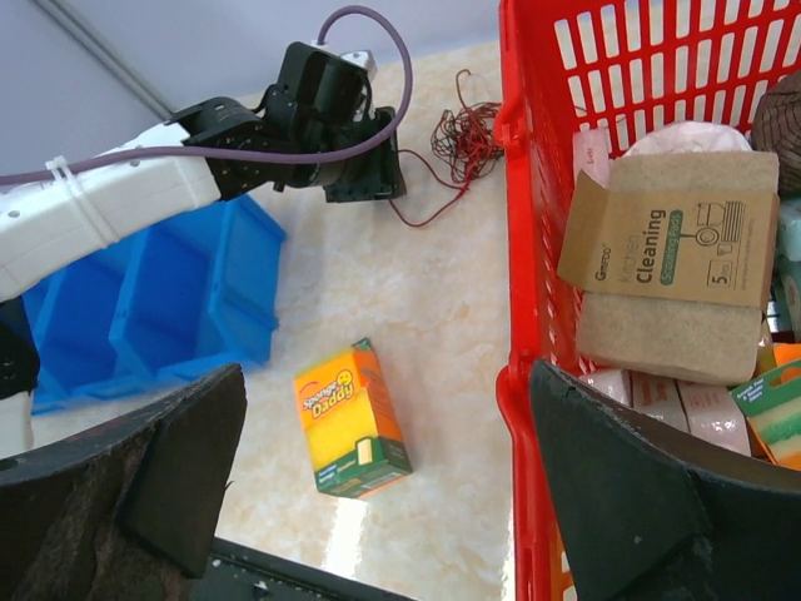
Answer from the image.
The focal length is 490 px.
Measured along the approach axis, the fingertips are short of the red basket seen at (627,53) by 30.9 centimeters.
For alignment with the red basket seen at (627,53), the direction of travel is right.
